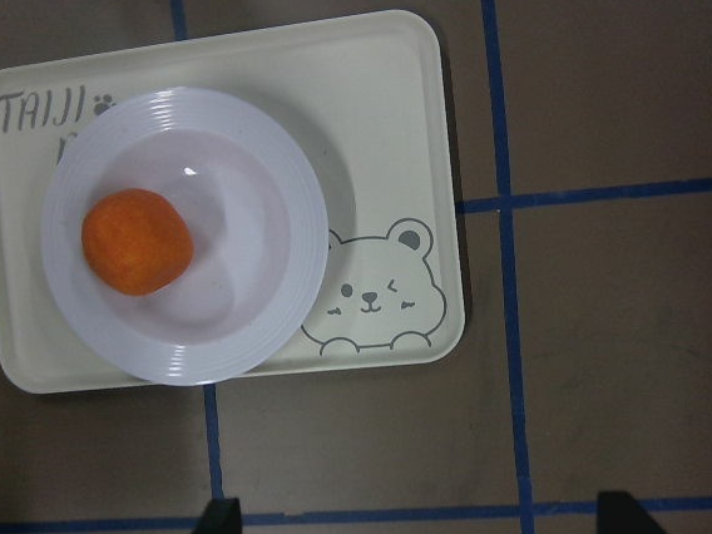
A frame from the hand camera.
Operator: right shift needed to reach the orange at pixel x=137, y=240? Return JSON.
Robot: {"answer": false}
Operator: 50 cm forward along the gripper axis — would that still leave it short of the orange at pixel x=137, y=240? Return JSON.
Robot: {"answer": false}
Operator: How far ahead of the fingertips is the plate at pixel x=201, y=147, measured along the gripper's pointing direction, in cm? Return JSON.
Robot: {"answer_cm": 31.0}
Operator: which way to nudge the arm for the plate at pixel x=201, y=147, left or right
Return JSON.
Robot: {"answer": "left"}
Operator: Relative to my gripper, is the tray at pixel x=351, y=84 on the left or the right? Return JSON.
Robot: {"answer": "left"}
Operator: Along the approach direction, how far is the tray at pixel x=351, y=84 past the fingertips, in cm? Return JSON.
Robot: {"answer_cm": 31.0}
